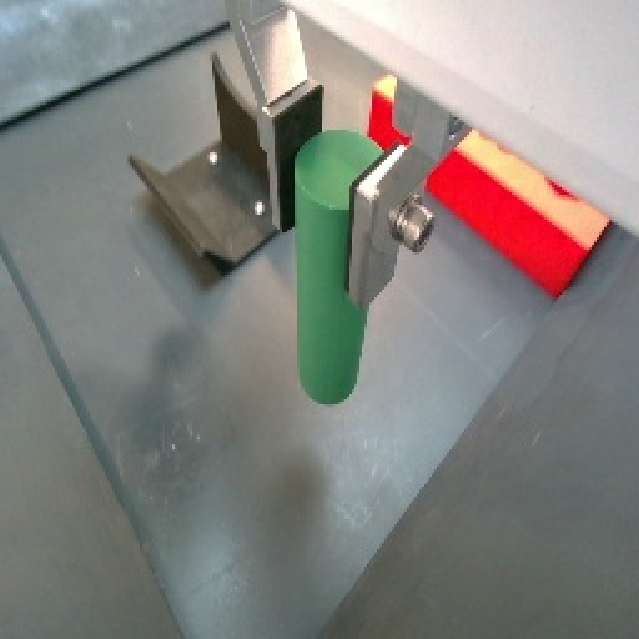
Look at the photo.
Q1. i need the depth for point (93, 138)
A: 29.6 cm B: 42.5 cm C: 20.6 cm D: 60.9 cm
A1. B

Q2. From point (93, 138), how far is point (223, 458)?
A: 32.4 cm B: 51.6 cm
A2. A

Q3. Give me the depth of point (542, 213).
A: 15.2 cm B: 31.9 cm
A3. B

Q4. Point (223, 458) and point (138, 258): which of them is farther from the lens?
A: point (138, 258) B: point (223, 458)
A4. A

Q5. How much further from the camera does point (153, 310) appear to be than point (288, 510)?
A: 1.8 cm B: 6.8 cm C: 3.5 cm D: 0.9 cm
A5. B

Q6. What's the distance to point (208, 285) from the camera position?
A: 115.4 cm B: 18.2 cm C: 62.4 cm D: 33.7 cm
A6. D

